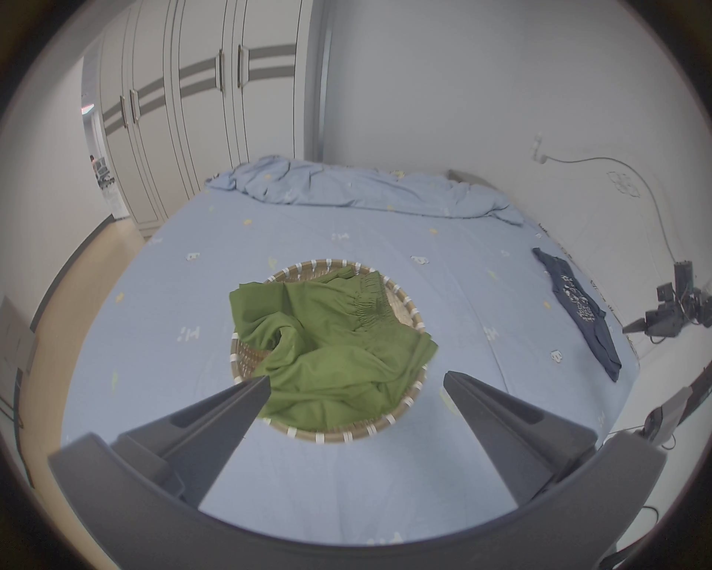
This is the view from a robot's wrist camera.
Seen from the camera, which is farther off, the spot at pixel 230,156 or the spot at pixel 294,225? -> Of the spot at pixel 230,156 and the spot at pixel 294,225, the one farther from the camera is the spot at pixel 230,156.
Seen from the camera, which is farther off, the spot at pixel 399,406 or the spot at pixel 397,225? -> Of the spot at pixel 399,406 and the spot at pixel 397,225, the one farther from the camera is the spot at pixel 397,225.
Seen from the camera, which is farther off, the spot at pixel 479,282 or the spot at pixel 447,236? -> Of the spot at pixel 479,282 and the spot at pixel 447,236, the one farther from the camera is the spot at pixel 447,236.
